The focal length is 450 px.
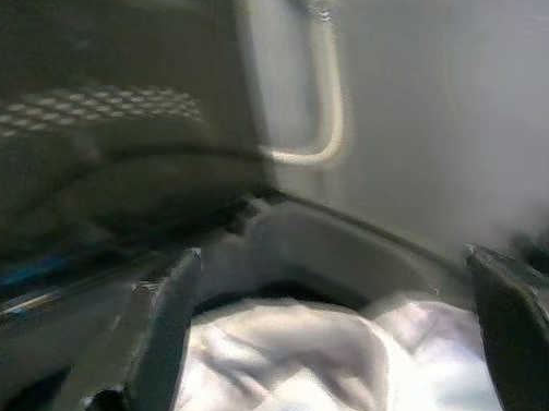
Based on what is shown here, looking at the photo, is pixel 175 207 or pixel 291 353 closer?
pixel 291 353

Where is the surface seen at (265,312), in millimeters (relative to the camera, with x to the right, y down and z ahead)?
(-7, 74, 307)

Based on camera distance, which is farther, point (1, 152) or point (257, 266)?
point (257, 266)

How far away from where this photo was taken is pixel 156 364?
0.250 feet

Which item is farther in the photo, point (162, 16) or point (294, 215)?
point (294, 215)

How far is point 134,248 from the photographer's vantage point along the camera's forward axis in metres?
0.470

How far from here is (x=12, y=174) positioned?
1.304ft

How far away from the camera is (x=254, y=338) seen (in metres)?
0.294

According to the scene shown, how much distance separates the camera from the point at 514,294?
0.083 meters

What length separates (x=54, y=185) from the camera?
0.421 meters

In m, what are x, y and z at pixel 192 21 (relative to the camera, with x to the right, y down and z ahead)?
(-0.086, -0.194, 0.461)

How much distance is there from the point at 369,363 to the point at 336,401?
0.030m

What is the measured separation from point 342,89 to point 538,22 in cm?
36.0

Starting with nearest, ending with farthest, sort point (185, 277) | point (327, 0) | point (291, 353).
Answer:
point (185, 277), point (291, 353), point (327, 0)

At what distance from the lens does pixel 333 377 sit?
271 millimetres

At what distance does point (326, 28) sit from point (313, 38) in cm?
9.2

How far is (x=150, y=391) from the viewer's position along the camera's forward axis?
73 mm

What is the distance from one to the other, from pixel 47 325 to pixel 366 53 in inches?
27.19

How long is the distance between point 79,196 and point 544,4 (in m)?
0.646

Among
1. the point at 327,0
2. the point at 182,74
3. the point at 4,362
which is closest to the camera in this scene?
the point at 4,362

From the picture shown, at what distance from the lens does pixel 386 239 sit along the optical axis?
44.2 centimetres

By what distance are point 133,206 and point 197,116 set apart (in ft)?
0.398

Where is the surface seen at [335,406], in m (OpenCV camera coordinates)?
(0.035, 0.117, 0.257)
